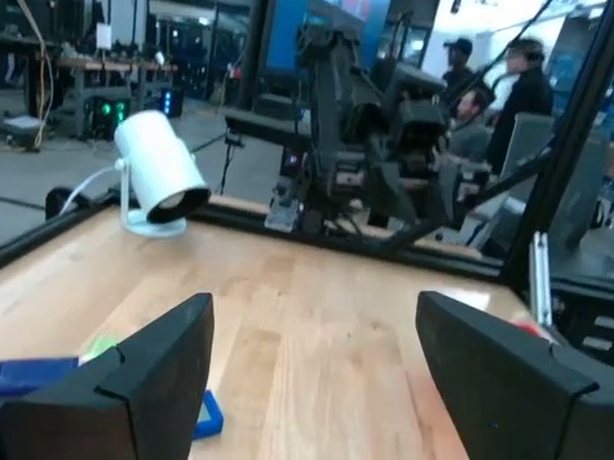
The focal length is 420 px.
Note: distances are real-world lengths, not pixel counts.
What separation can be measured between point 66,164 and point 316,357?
3747mm

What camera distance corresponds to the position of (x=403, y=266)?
742 mm

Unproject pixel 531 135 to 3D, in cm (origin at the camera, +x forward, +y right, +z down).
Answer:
(186.9, 95.9, -40.7)

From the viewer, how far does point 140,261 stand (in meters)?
0.567

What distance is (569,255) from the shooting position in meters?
2.010

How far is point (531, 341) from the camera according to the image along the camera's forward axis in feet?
0.257

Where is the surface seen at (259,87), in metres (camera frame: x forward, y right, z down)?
(1.156, -0.135, -0.396)

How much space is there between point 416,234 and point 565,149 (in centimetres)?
25.5

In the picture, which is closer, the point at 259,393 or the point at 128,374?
the point at 128,374

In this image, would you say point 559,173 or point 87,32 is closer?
point 559,173

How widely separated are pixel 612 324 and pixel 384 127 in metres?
0.553

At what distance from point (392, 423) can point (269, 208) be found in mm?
523

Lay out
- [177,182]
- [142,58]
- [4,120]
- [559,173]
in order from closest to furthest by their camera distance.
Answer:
[177,182], [559,173], [4,120], [142,58]

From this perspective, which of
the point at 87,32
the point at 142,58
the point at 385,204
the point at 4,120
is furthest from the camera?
the point at 142,58

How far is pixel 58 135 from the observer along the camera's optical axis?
168.26 inches

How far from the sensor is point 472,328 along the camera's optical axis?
0.084m

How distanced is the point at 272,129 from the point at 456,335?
108.2 centimetres

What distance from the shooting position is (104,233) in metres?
0.619

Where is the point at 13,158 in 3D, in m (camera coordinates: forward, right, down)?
(3.369, -2.510, -0.615)

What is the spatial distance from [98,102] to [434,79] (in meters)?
4.832

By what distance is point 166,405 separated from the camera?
7.2cm

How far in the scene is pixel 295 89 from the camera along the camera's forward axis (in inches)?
45.97
